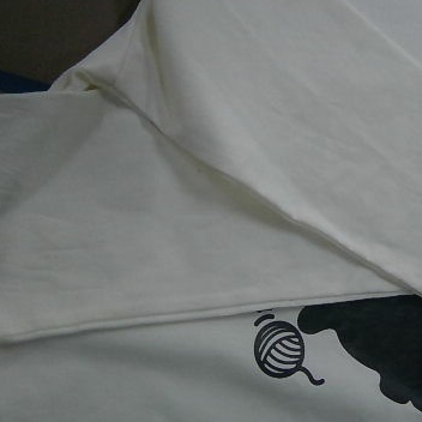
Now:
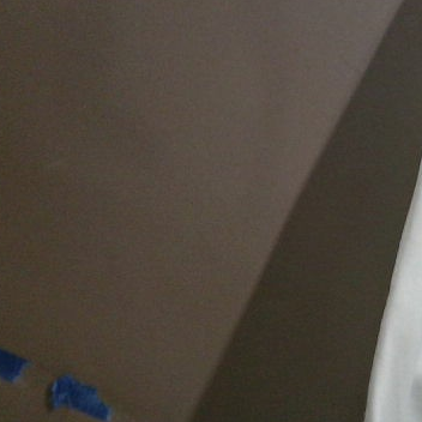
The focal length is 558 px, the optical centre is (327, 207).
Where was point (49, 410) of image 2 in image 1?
out of view
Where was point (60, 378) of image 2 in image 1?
out of view
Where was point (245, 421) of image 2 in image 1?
out of view
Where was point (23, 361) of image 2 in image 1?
out of view
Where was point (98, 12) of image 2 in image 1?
out of view
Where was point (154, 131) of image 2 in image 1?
out of view
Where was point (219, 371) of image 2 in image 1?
out of view
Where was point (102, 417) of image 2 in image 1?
out of view
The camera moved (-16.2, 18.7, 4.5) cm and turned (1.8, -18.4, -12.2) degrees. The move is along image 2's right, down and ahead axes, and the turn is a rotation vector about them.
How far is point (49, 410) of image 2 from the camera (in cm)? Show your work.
Match in image 1: out of view, so can't triangulate
Depth by eye ≈ 20.3 cm
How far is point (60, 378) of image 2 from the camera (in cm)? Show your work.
Match in image 1: out of view, so can't triangulate
Depth by eye ≈ 20.4 cm
